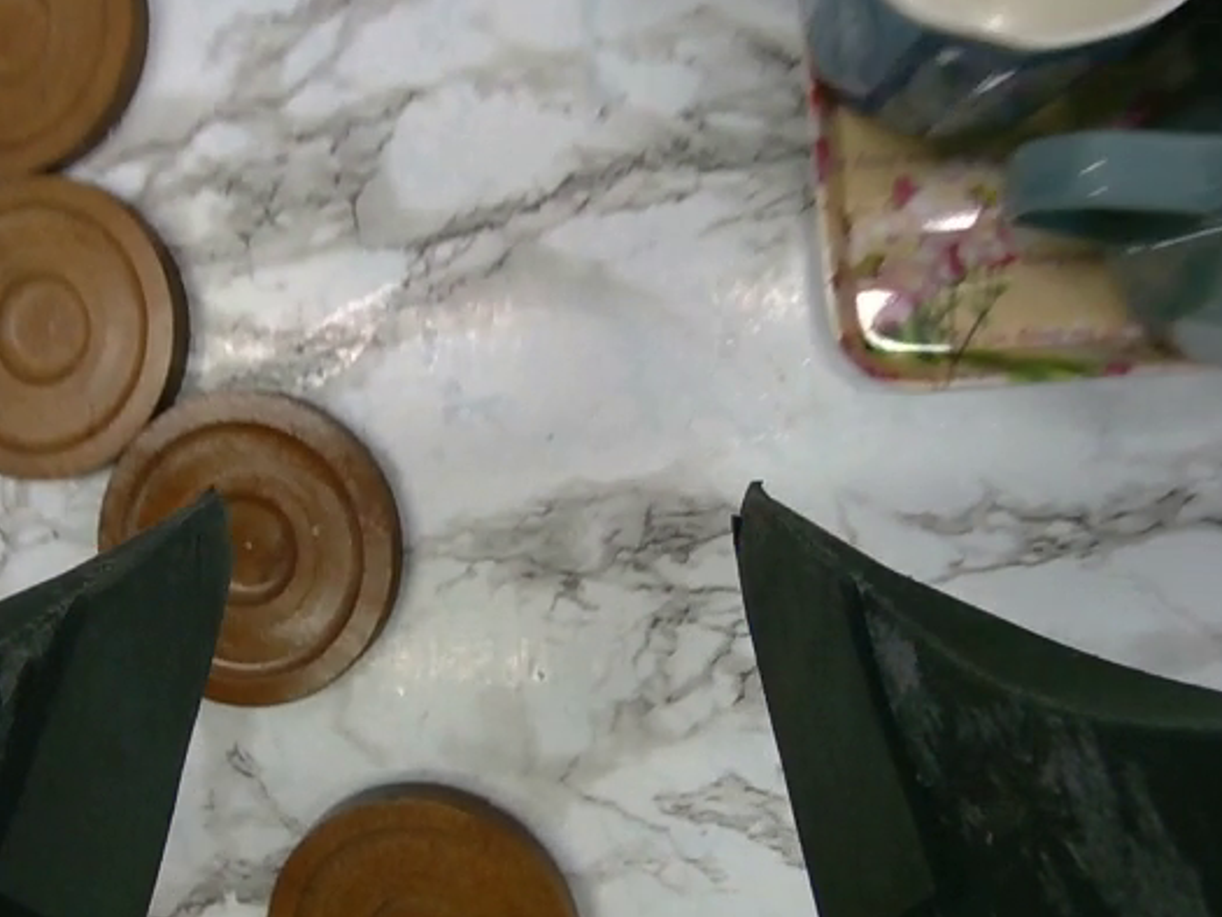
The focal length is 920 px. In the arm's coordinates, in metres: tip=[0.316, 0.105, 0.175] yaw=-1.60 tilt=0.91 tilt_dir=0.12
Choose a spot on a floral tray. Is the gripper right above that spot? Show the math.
Floral tray: pixel (943, 301)
Going straight down, the gripper lands at: (590, 473)
Offset right in the image ≈ 0.110 m
Offset up in the image ≈ 0.052 m
Image right, in the arm's axes = (cos(yaw), sin(yaw)) = (cos(-1.60), sin(-1.60)) = (-0.029, -1.000)
Image up, in the arm's axes = (-sin(yaw), cos(yaw)) = (1.000, -0.029)
Move = offset right · image right + offset up · image up = 0.110 · (-0.029, -1.000) + 0.052 · (1.000, -0.029) = (0.049, -0.112) m
New position = tip + move = (0.316, 0.105) + (0.049, -0.112) = (0.365, -0.007) m
Length of the move = √(0.049² + (-0.112)²) = 0.122 m
Lined up (within 0.02 m)? 0.122 ≥ 0.02, so no
